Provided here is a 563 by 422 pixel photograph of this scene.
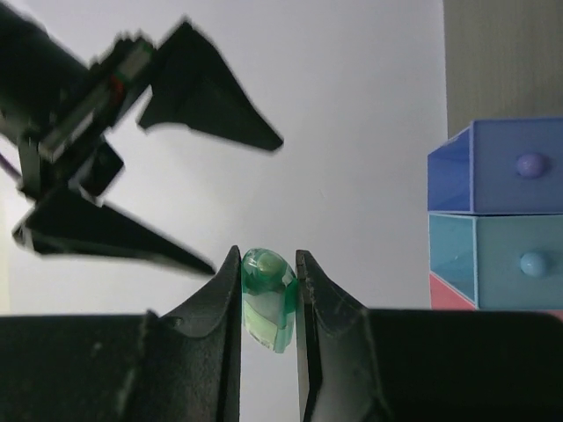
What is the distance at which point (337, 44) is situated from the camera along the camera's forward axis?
0.609m

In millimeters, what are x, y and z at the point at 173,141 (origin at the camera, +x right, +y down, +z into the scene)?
(-208, -138, 661)

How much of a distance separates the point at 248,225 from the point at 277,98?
24.0 centimetres

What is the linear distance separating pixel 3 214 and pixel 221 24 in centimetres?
56.8

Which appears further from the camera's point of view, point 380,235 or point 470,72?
point 380,235

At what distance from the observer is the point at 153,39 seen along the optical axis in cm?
65.6

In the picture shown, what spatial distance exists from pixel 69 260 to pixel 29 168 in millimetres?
586

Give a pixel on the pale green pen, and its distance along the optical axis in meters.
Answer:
[266,294], 0.129 meters

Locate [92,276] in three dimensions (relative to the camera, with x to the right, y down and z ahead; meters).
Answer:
(-0.368, 0.123, 0.665)

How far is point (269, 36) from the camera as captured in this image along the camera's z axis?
62.8 centimetres

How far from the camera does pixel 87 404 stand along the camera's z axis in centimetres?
2.9

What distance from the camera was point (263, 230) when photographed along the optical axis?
2.108ft

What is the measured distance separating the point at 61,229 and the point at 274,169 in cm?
50.5

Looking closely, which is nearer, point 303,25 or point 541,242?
point 541,242

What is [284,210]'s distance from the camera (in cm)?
63.5

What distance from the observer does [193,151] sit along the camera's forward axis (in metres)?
0.657

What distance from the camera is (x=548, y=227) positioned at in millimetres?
261

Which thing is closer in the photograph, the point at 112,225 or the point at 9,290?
the point at 112,225
